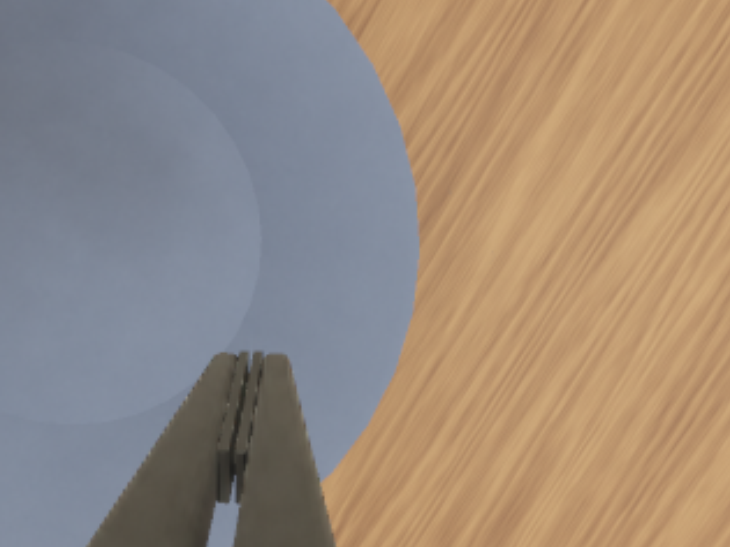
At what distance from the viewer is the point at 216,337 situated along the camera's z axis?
8.86 inches

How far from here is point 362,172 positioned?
0.681 feet

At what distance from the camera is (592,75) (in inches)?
8.64

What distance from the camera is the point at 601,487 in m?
0.246

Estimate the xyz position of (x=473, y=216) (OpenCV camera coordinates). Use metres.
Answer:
(0.026, -0.014, 0.226)

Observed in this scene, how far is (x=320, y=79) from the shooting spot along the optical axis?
202 mm

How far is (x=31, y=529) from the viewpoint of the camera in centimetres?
22.4

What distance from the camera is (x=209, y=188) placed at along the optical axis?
216 mm

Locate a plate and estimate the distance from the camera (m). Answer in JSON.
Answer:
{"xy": [35, 205], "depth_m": 0.214}

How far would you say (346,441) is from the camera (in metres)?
0.221
